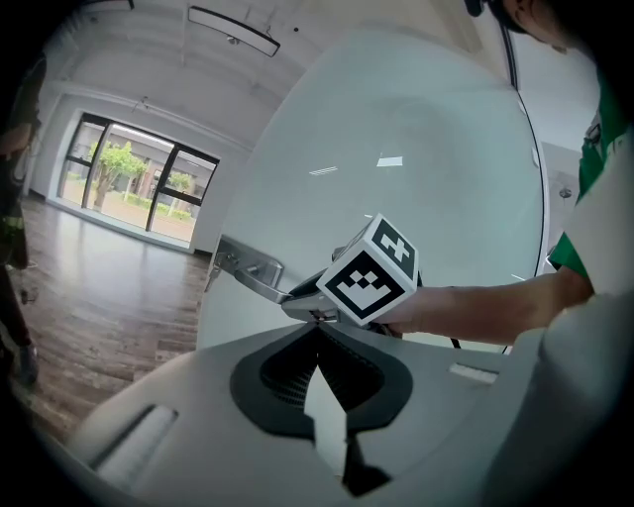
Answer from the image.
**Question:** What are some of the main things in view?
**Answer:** A glass door, a patterned cube, a person's arm, windows, a wooden floor and a ceiling light

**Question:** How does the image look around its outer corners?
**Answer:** The corners are darkened to black, as with a fisheye lens.

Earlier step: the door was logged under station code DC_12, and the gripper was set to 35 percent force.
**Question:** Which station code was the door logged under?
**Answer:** DC_12

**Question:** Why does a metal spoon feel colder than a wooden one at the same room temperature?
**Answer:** Metal conducts heat away from your hand faster than wood does.

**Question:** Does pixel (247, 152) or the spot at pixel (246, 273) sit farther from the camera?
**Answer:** pixel (247, 152)

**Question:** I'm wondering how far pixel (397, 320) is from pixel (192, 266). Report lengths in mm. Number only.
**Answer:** 2522

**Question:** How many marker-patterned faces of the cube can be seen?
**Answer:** Two

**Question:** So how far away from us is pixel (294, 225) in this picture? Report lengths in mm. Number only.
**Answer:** 296

